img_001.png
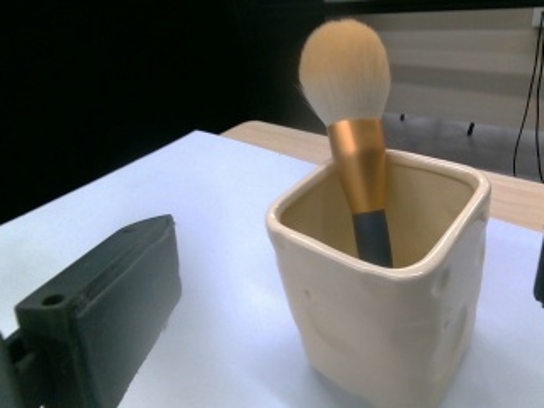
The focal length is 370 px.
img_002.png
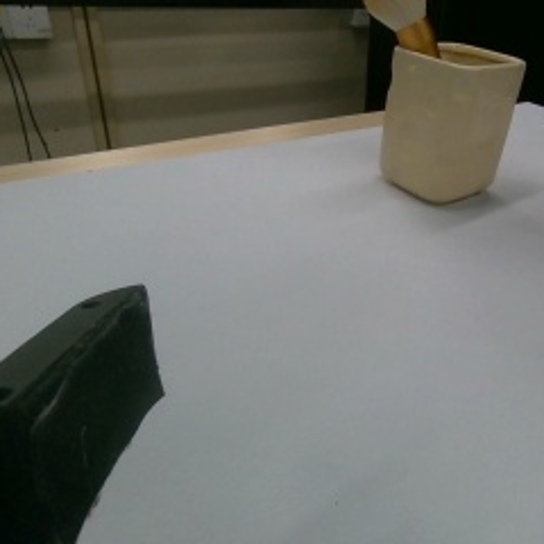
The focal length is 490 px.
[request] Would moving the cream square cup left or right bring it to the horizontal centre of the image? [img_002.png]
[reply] Left.
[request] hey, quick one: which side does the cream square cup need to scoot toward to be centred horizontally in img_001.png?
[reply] Left.
